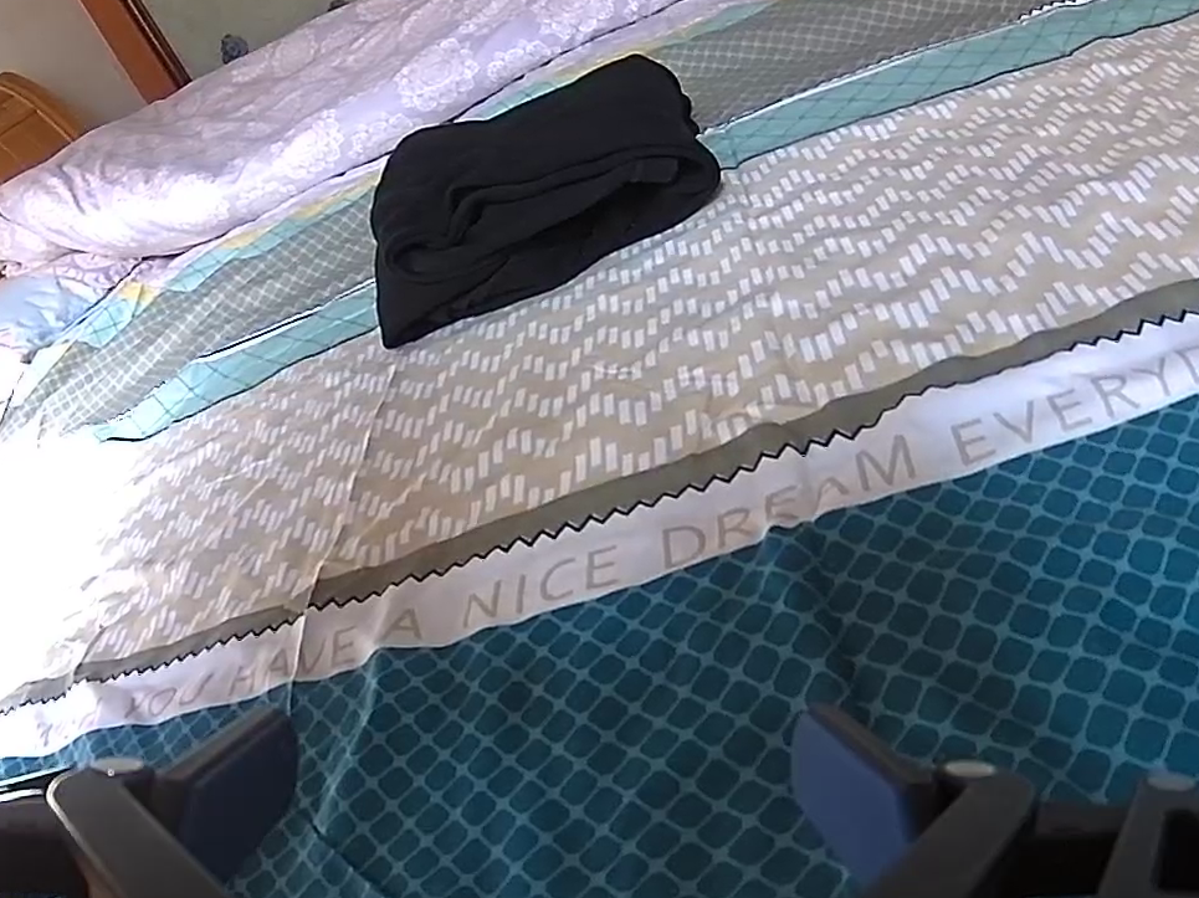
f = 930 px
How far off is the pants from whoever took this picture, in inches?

18.7

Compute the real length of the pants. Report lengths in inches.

7.6

